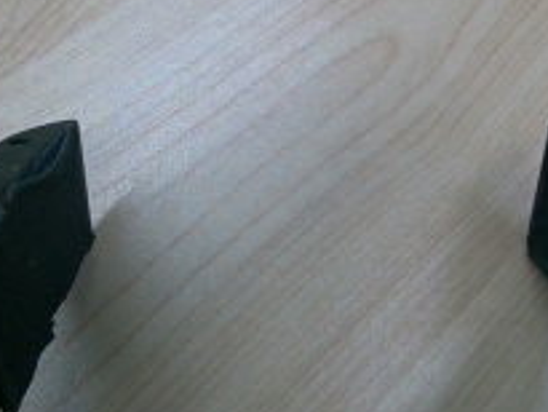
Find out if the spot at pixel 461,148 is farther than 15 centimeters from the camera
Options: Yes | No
No
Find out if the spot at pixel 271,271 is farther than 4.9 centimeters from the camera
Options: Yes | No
Yes
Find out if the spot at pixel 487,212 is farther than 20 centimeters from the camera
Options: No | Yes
No
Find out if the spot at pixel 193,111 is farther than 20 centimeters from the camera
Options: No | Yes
No
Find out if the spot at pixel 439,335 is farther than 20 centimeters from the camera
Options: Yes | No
No
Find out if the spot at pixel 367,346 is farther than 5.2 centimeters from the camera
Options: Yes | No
Yes
